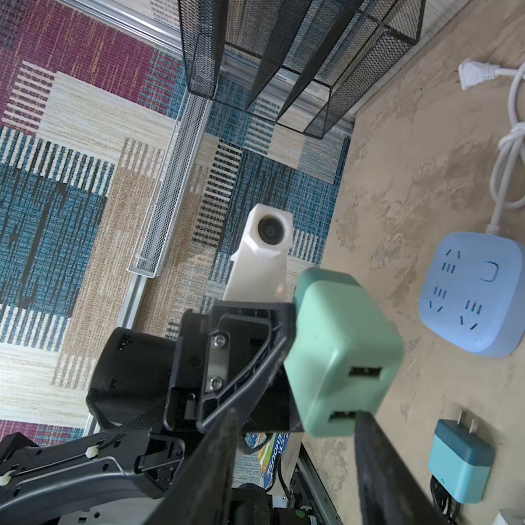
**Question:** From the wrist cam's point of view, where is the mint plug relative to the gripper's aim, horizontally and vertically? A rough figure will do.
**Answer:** Right 0 inches, up 1 inch.

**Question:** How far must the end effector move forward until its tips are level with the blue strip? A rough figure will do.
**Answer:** 6 inches.

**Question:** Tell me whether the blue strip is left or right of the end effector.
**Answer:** Right.

